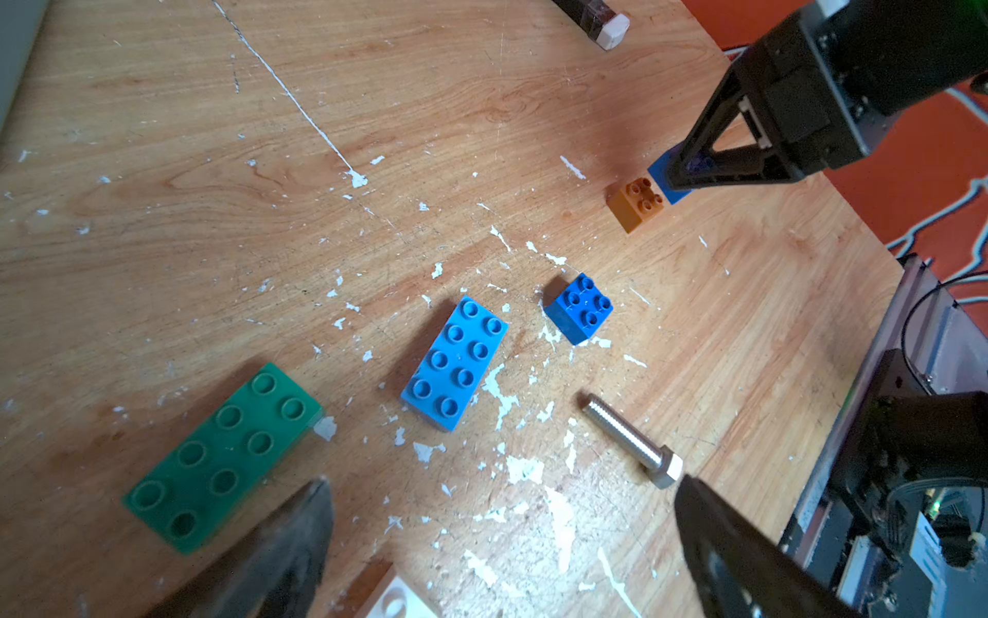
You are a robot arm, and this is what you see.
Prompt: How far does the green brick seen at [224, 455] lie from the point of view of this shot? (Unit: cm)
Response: Close to 14.2 cm.

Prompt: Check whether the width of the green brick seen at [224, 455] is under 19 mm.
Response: Nope.

